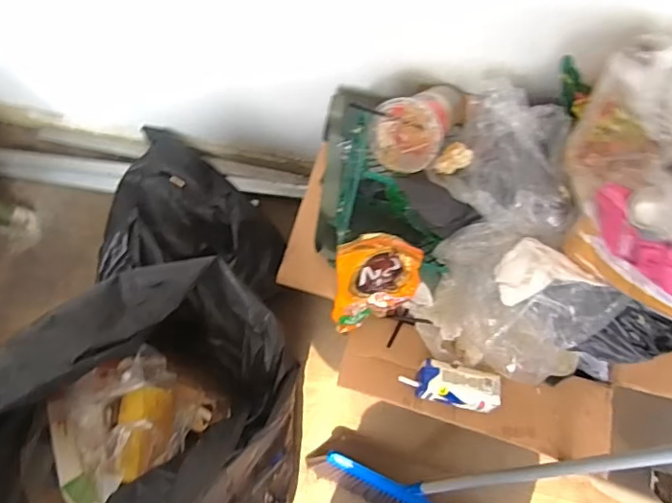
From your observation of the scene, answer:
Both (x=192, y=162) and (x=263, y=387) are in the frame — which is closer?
(x=263, y=387)

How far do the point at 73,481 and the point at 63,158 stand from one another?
34.86 inches

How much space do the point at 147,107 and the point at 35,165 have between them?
0.327 meters

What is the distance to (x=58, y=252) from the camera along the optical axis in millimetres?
1163

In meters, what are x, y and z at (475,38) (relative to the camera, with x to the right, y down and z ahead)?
(0.189, -0.291, 0.750)

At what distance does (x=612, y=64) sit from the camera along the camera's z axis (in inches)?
22.28

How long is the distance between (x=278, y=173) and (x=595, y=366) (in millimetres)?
730

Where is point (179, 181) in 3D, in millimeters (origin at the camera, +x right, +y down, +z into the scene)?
(-316, -140, 1059)

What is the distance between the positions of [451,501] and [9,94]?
1247mm

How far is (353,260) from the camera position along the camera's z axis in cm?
67.3

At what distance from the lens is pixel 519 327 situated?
0.642m

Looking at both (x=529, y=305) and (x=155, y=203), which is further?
(x=155, y=203)

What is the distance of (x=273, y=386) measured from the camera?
697mm

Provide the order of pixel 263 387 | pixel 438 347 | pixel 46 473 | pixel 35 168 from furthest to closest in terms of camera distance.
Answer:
pixel 35 168 → pixel 438 347 → pixel 263 387 → pixel 46 473

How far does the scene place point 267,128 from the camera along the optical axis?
1084mm

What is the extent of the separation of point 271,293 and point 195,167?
31.0 cm

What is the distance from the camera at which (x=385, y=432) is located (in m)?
1.128

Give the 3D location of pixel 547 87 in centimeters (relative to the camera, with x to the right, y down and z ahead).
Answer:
(27.2, -21.2, 71.6)

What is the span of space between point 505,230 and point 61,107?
100.7cm

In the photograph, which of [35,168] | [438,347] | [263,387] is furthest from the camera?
[35,168]

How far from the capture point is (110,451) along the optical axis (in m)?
0.513

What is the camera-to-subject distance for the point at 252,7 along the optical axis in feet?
3.321

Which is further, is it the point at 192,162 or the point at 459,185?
the point at 192,162
